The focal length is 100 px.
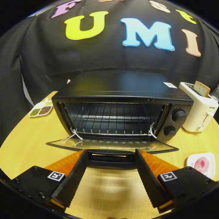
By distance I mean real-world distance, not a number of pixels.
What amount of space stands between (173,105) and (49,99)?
0.620m

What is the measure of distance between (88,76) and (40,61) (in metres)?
0.602

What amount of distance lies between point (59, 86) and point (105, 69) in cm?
37.5

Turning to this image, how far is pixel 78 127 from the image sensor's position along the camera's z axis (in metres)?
0.299

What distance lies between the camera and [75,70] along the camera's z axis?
58.3 cm

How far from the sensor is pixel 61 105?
20.8 cm

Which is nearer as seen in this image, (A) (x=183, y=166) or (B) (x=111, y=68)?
(A) (x=183, y=166)

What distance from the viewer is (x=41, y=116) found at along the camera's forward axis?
0.396m

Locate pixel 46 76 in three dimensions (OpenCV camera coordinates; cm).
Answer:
(-48.6, -29.5, 59.8)

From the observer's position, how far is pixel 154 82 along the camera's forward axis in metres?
0.246

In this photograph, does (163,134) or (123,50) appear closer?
(163,134)

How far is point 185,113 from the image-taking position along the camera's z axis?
18.9cm

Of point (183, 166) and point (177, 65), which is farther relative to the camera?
point (177, 65)

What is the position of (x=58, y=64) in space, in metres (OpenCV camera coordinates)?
(-0.365, -0.364, 0.553)

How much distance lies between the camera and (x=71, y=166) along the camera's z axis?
8.5cm

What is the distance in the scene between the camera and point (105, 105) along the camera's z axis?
1.382 ft

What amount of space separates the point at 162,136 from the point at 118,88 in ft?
0.667

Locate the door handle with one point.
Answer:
(112, 157)
